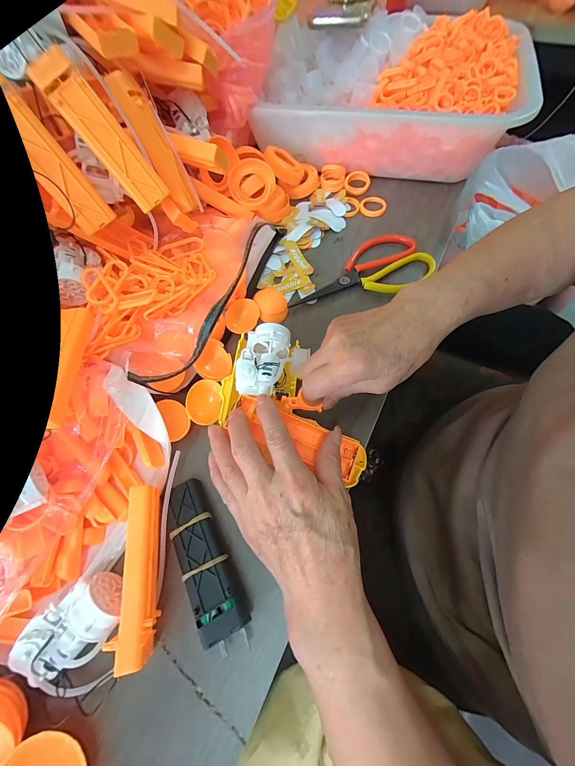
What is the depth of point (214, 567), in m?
0.209
